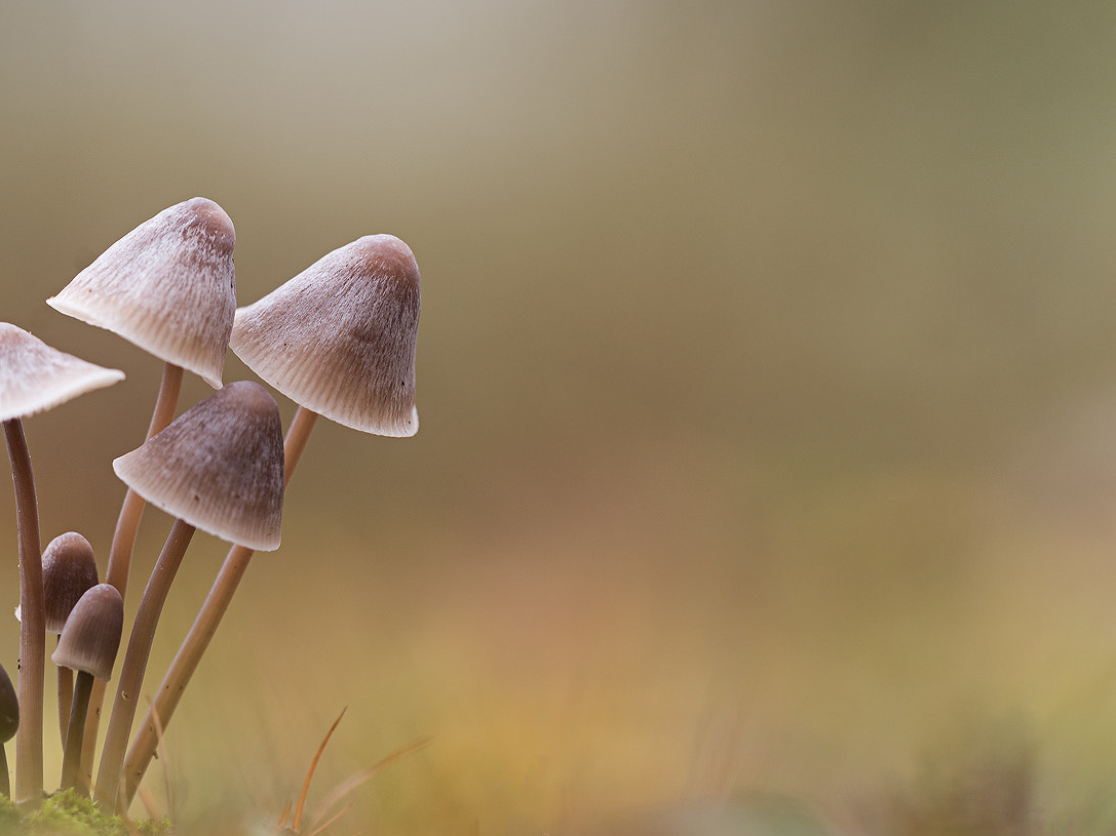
the thin pale stem at 126,544 grasp width: 2 mm
the thin pale stem at 126,544 vs the conical mushroom cap at 9,384 farther: the thin pale stem
the mushroom at 163,323 grip opening: 19 mm
